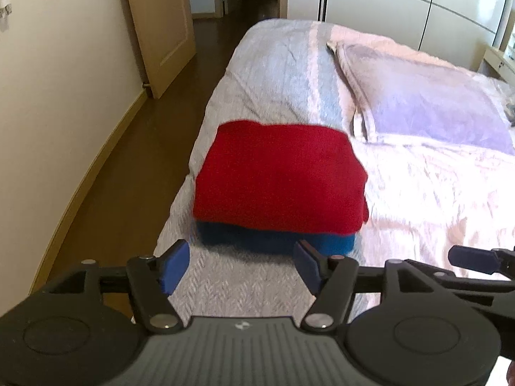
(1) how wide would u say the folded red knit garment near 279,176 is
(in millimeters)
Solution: 272 millimeters
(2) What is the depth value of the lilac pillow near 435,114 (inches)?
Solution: 23.8 inches
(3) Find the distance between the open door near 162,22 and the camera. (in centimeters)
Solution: 148.9 centimeters
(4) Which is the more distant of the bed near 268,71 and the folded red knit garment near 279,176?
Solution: the bed
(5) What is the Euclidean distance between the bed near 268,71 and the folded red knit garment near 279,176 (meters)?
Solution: 0.479 meters
